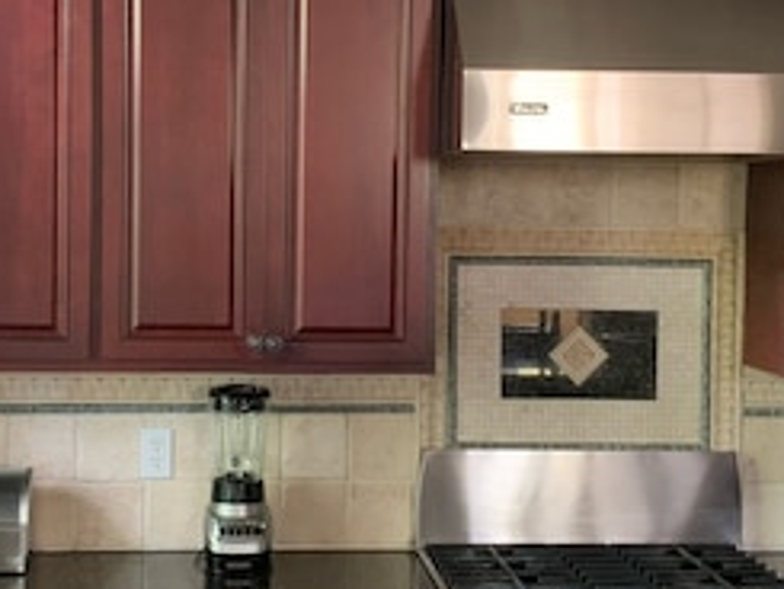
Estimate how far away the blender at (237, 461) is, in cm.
311.1
